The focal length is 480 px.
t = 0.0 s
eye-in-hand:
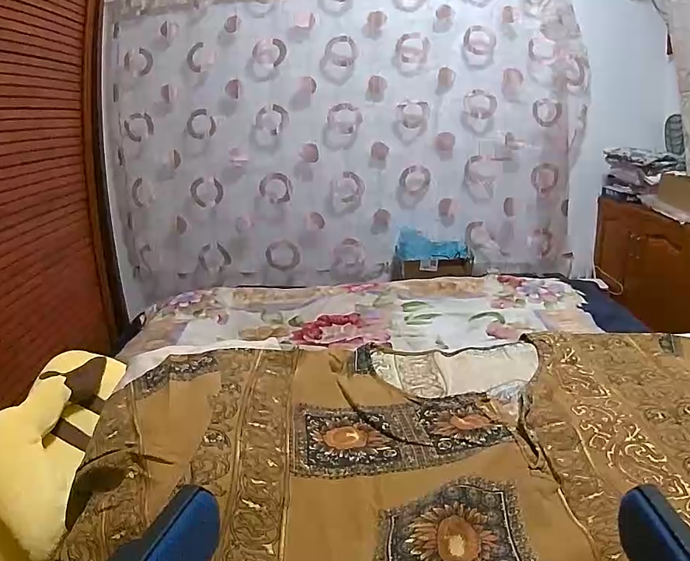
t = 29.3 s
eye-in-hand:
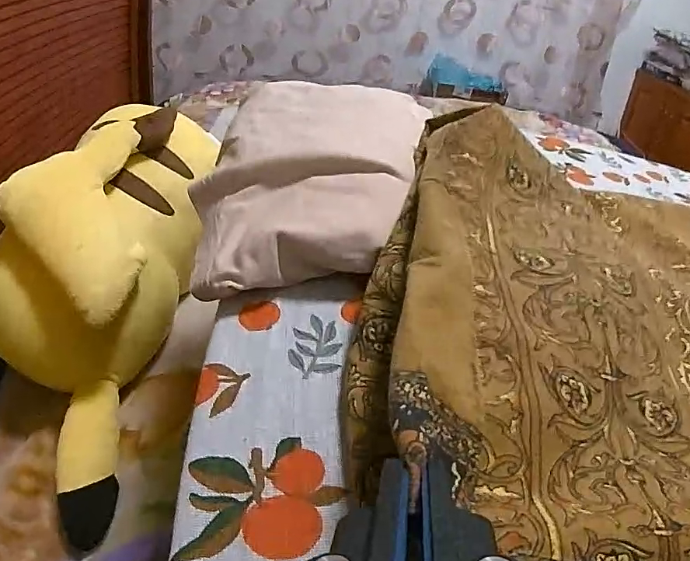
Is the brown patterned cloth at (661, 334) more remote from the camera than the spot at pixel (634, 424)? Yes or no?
Yes.
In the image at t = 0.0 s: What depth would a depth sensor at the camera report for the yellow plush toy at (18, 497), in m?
Roughly 0.38 m.
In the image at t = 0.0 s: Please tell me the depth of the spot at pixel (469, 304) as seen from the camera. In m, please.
Roughly 1.39 m.
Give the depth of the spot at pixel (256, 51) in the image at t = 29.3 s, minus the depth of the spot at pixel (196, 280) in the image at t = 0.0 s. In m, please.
-0.29 m.
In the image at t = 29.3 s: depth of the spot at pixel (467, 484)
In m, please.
Roughly 0.13 m.
